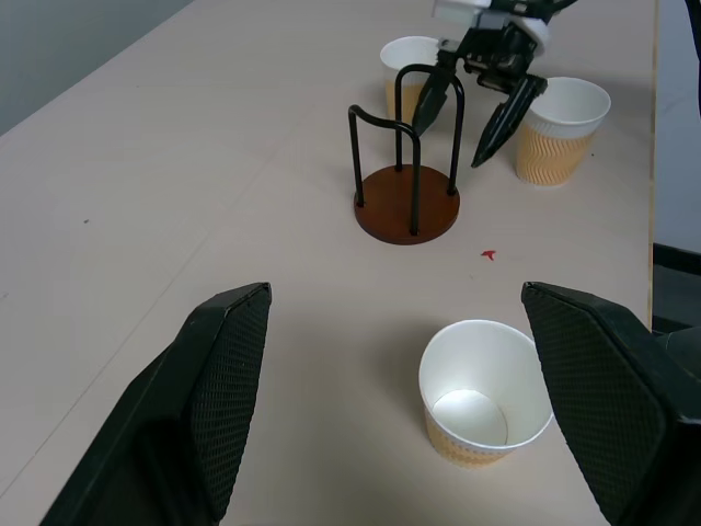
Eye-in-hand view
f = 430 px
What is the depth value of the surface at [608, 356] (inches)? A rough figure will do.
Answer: 3in
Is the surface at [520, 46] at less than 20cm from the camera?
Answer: No
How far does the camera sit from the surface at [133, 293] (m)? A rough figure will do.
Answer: 0.39m
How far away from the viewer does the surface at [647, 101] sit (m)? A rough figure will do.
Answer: 0.48m
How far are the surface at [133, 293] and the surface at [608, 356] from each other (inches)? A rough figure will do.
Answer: 16in
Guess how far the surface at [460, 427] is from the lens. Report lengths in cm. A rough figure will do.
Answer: 30cm
